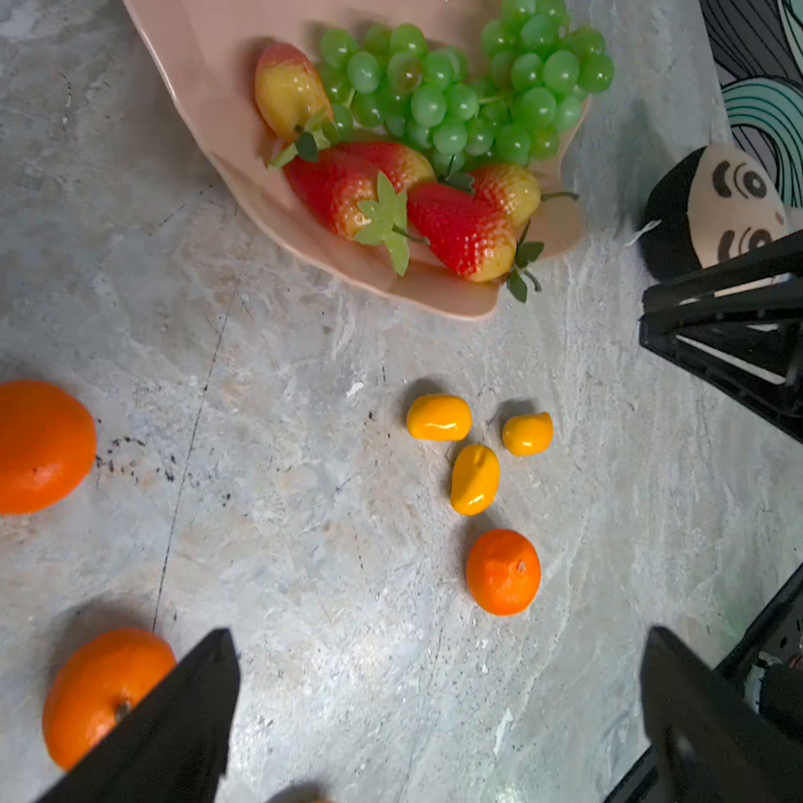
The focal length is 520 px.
Find the true width of the red strawberry located at x=290, y=87. Roughly is fine. Answer: about 31mm
Which is more close to camera, the tangerine located at x=18, y=445 or the red strawberry located at x=290, y=87? Answer: the tangerine
